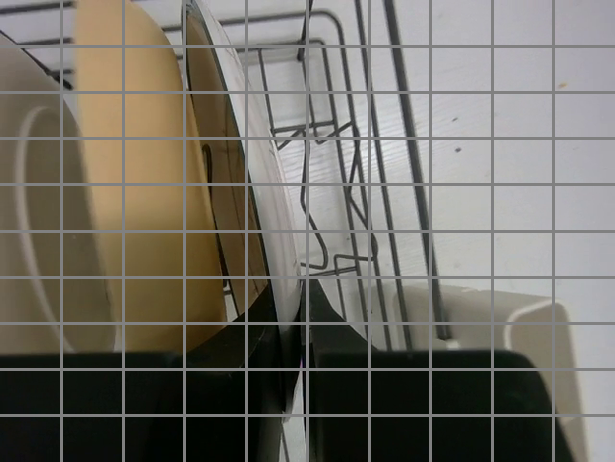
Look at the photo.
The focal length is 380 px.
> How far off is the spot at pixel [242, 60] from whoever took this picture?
29.0 cm
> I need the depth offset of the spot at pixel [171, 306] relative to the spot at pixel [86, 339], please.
-4.7 cm
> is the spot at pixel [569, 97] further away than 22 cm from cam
yes
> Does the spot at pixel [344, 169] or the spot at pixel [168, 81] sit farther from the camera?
the spot at pixel [344, 169]
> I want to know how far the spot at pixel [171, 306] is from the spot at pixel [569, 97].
36.6 cm
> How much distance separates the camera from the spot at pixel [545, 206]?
32.3 cm
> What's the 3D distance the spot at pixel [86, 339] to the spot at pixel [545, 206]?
34.5 cm
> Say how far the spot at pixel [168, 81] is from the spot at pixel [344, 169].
19.9 cm
